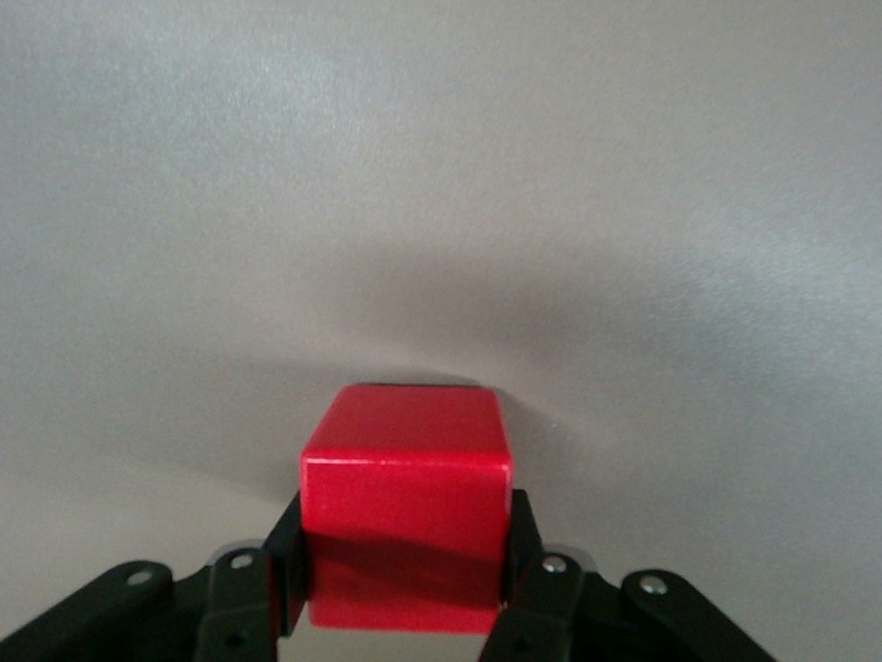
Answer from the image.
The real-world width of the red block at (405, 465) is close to 49 mm.
